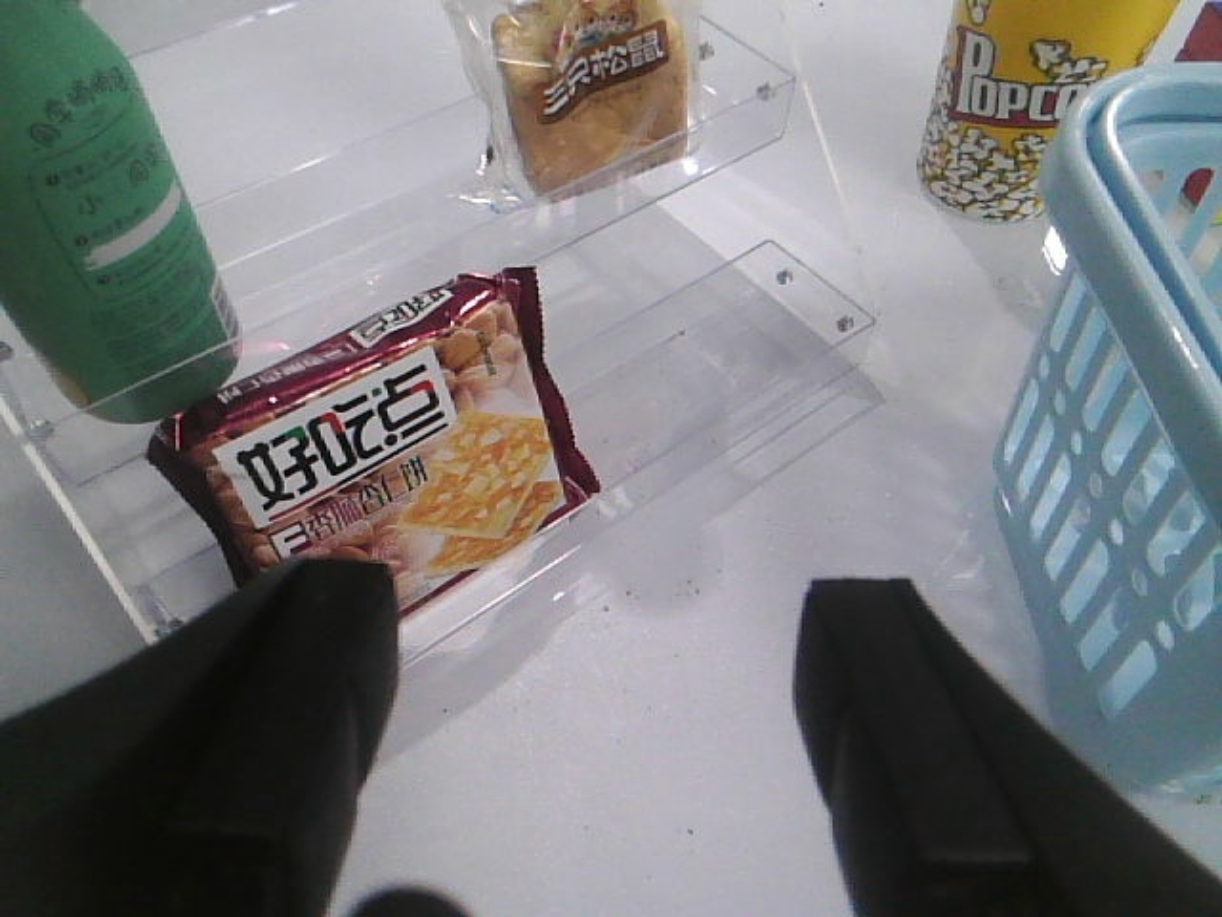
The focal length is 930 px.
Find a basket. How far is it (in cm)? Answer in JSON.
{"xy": [1110, 449], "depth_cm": 32.5}
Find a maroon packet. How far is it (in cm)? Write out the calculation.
Pixel: (409, 444)
Edge pixels: (220, 546), (553, 384)
Size in pixels = sqrt((553 - 220)^2 + (546 - 384)^2) = 370 px
Real size ≈ 13.7 cm
Depth = focal length * real size / size in pixels = 930 * 13.7 / 370 = 34.4 cm
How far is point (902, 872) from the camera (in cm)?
7.4
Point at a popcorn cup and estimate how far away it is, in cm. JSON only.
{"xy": [1020, 58], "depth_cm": 48.4}
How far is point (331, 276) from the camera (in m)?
0.53
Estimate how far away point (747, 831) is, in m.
0.35
